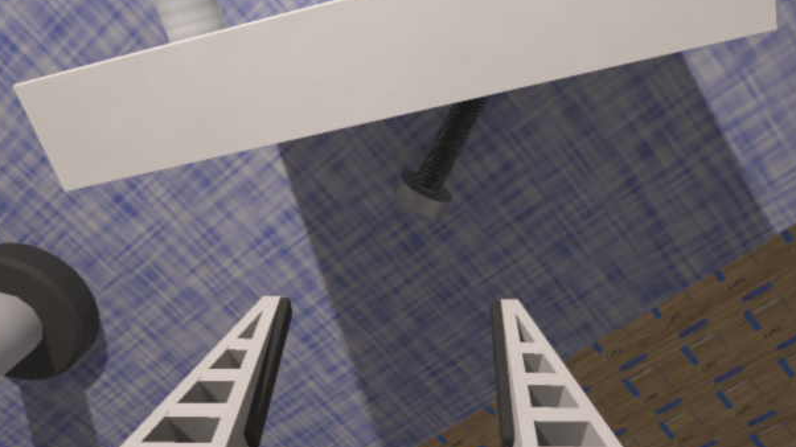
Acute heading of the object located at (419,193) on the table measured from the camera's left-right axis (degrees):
65 deg
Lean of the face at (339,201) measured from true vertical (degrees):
90 deg
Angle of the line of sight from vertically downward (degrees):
25 deg
